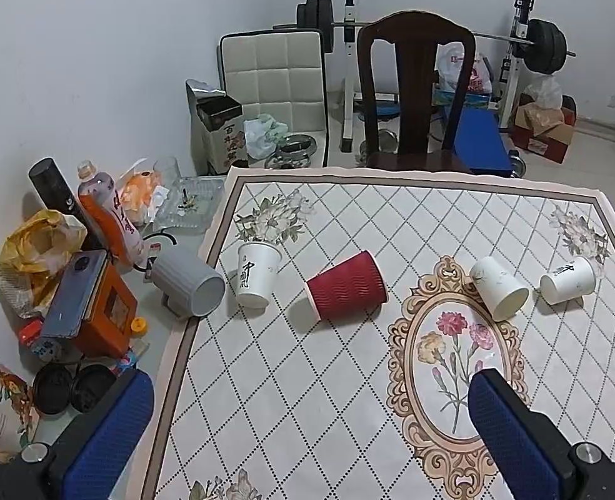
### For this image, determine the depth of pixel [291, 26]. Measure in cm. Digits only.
191.1

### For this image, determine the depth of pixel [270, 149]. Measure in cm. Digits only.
136.3

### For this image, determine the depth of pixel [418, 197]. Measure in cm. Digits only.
74.9

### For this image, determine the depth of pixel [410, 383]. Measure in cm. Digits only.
50.2

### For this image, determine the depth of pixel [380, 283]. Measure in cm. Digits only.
53.6

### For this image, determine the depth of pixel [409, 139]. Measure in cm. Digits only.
134.8

